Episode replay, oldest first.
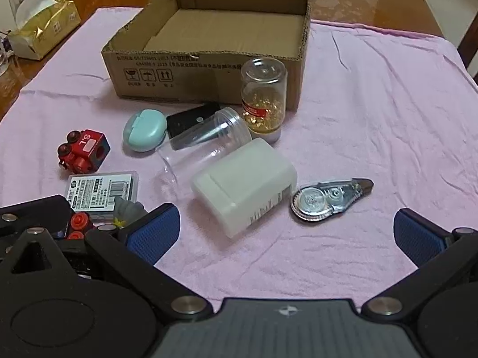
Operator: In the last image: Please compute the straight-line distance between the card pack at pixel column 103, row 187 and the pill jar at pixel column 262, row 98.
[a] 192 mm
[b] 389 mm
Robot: a
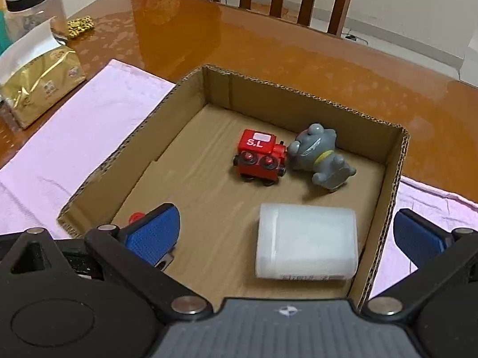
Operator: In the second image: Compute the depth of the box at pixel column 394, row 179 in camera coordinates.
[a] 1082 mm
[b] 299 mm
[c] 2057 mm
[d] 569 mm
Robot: b
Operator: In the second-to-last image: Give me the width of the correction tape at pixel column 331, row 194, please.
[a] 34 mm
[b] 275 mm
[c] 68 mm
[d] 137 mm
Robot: a
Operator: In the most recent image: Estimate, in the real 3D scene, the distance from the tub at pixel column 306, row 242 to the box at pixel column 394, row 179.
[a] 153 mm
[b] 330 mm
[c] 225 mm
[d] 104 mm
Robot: d
